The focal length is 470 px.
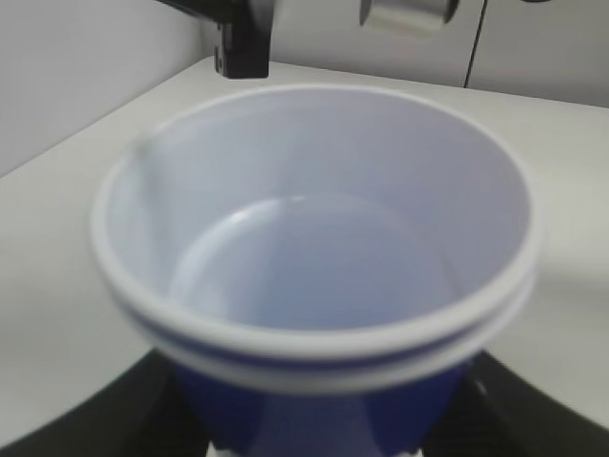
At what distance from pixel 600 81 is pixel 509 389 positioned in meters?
0.604

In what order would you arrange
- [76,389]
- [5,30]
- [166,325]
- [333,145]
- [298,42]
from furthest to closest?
[298,42] > [5,30] > [76,389] > [333,145] > [166,325]

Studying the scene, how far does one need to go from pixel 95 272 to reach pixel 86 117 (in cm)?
24.4

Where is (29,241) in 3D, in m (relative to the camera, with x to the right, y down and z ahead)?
(-0.197, 0.009, 0.341)

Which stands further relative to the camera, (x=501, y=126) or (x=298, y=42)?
(x=298, y=42)

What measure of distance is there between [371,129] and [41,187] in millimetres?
371

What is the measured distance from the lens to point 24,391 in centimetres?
24.4

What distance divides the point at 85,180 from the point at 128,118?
12.6 cm

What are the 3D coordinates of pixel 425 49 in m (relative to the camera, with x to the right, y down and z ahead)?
(0.154, -0.228, 0.597)

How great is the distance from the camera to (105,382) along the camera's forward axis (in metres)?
0.250

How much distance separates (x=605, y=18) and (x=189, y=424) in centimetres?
61.1

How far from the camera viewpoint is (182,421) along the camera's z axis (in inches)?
3.46

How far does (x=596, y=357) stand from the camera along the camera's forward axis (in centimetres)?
27.7

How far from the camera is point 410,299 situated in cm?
11.4

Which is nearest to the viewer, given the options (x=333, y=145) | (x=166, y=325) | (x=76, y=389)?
(x=166, y=325)

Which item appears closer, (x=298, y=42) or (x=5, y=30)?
(x=5, y=30)

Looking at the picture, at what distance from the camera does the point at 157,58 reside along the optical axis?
23.02 inches

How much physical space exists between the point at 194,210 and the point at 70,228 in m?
0.291

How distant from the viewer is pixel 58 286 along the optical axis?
30.5 cm

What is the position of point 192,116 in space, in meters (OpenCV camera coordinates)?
(-0.024, -0.024, 0.101)

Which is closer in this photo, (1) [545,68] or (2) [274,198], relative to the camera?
(2) [274,198]

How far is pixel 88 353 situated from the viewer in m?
0.264

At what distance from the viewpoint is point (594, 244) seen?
1.182ft
